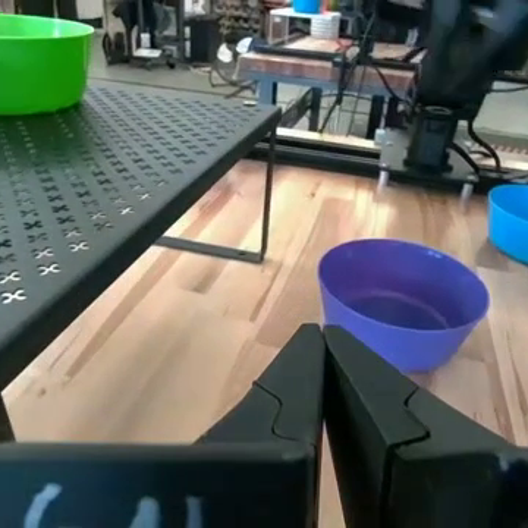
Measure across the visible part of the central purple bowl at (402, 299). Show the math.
Physical span ≈ 12.0 cm
Edge pixels: (327, 250), (465, 338)
Apparent span = √((465 - 327)² + (338 - 250)²) = 164 px
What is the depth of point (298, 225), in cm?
51.3
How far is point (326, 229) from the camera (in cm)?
50.7
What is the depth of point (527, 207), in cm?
53.4
